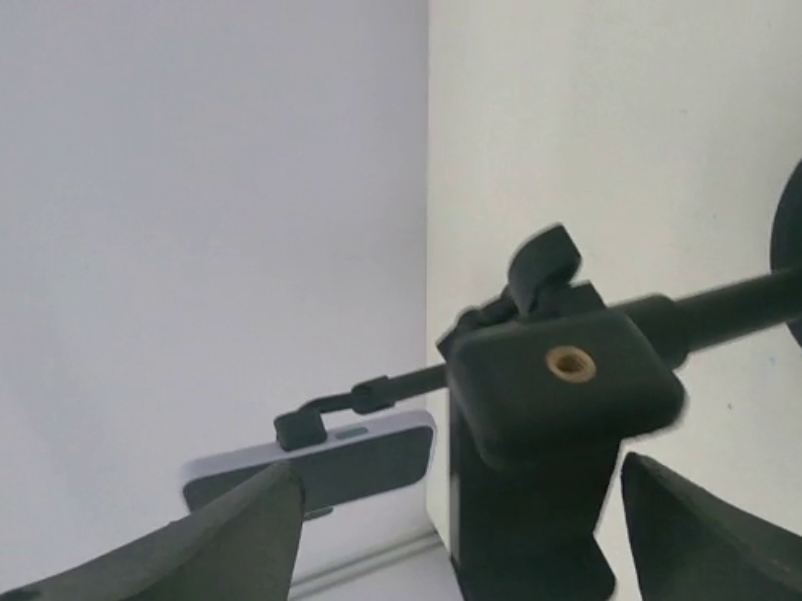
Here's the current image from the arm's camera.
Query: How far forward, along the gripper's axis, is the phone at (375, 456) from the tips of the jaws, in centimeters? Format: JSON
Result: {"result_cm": 13.4}
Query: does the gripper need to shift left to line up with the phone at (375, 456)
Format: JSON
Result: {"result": true}
